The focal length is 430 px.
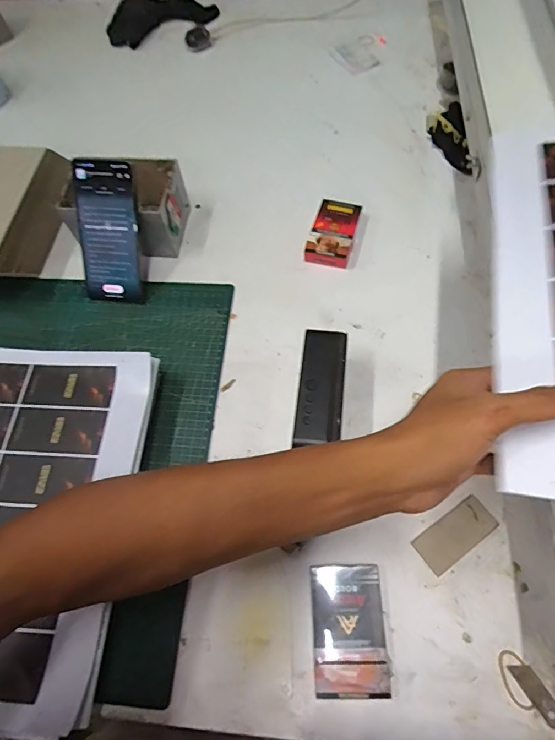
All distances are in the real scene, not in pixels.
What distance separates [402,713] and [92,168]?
0.627 meters

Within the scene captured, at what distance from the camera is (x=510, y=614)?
0.382 m

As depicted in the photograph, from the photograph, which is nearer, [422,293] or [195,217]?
[422,293]

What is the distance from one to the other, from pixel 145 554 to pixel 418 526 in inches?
10.65

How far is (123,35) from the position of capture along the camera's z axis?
2.623ft

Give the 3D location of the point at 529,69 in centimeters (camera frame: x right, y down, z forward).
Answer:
(33.2, -39.5, 56.8)

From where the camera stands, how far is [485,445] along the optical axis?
24.8 centimetres

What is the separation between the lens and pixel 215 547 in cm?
26.6

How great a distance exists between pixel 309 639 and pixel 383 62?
872mm

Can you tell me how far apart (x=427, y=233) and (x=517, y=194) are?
24.1 cm

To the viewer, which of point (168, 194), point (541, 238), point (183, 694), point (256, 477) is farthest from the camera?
point (168, 194)

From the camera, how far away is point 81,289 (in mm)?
573

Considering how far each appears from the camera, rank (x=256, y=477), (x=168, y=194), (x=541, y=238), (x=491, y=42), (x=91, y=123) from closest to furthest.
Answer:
(x=256, y=477)
(x=541, y=238)
(x=168, y=194)
(x=491, y=42)
(x=91, y=123)

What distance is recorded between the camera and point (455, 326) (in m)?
0.512

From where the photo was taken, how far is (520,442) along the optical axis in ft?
0.873

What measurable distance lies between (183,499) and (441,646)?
282mm

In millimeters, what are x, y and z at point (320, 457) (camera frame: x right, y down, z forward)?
(26, 53, 263)

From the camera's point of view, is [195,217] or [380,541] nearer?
[380,541]

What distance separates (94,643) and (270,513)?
21.6 cm

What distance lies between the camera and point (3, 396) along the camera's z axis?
0.460 metres

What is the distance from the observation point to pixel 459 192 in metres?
0.611

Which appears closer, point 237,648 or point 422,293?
point 237,648

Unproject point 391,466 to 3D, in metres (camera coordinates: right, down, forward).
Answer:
(0.066, 0.056, 0.251)
